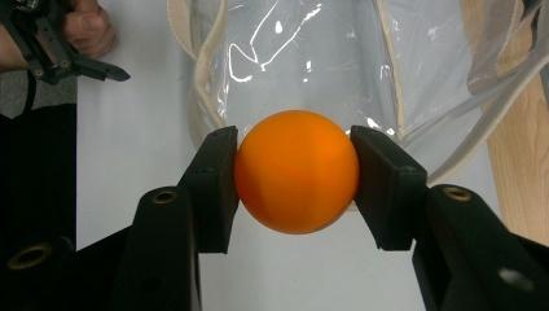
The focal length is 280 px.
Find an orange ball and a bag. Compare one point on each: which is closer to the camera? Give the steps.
Orange ball: pixel (295, 163), depth ≈ 8.8 cm
Bag: pixel (416, 69), depth ≈ 35.0 cm
Depths: 8.8 < 35.0
Answer: orange ball
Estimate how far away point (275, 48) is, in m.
0.359
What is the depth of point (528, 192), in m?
0.354
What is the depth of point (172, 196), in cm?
7.4
